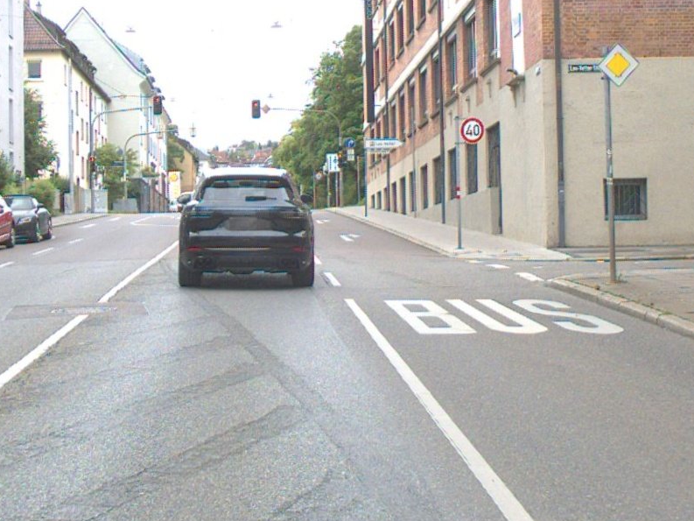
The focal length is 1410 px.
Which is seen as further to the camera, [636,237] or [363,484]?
[636,237]

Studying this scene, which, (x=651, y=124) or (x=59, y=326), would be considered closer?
(x=59, y=326)

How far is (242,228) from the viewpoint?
63.4 feet

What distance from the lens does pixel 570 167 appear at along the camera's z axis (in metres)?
31.7

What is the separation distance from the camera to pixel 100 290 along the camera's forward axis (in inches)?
760

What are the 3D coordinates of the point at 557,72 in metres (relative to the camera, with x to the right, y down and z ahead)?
(4.71, -4.02, 31.68)

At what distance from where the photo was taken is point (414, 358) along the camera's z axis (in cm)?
1223

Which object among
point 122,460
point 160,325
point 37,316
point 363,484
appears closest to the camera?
point 363,484

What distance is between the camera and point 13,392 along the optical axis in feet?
33.7

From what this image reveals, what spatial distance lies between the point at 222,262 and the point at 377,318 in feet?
14.1

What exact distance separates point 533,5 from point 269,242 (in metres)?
15.3

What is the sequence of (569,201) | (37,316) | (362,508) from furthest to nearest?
(569,201) → (37,316) → (362,508)

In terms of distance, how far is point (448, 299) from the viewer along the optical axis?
59.4ft

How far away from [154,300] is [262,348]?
5.34 meters

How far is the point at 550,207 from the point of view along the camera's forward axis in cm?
3173

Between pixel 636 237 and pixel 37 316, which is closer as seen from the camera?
pixel 37 316

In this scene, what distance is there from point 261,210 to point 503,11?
61.5 feet

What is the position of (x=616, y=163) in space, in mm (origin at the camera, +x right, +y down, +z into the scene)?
(6026, -2071, 31852)

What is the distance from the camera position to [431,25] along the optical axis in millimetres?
51292

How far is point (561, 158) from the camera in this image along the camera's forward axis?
3161 centimetres

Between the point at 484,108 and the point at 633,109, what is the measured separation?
851 cm

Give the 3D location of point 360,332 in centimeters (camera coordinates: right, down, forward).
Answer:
(13, 69, 1447)

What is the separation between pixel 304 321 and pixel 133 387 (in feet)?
16.4
